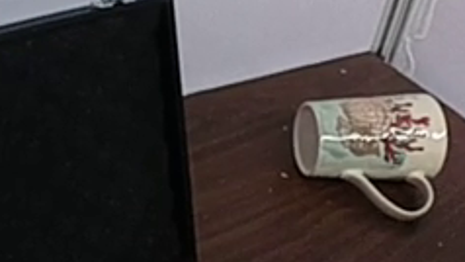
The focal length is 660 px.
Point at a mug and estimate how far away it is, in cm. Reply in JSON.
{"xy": [356, 141], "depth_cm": 61.7}
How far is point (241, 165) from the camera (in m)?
0.665
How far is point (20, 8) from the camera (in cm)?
57.1
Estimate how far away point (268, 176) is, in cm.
65.7
